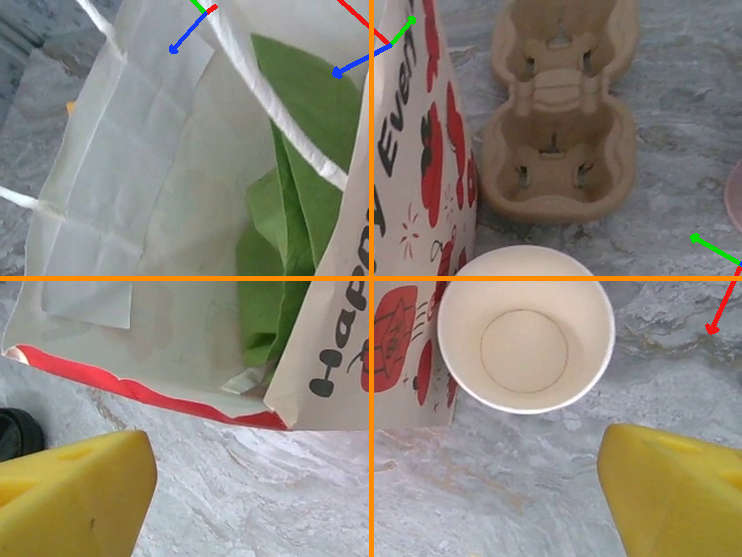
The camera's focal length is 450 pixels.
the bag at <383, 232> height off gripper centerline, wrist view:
20 mm up
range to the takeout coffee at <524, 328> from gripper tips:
262 mm
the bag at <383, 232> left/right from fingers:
3 mm right
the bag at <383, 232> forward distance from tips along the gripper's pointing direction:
79 mm
